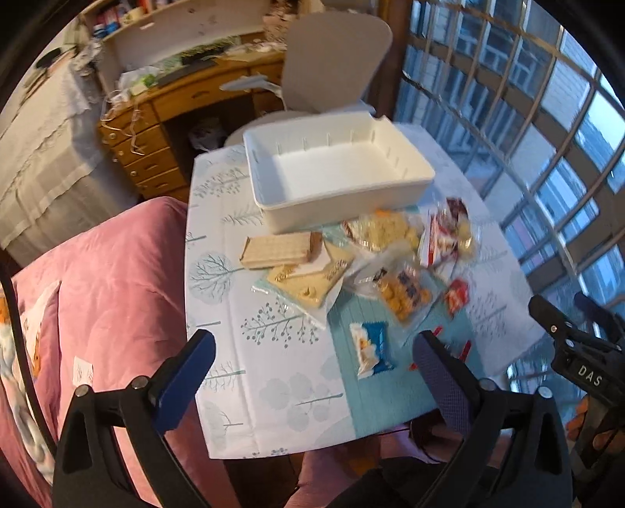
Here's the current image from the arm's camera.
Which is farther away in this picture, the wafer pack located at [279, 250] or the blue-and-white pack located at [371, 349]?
The wafer pack
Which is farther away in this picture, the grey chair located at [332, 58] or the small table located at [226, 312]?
The grey chair
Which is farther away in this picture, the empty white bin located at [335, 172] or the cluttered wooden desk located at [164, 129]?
The cluttered wooden desk
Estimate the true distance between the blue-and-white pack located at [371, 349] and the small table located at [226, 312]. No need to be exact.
23 cm
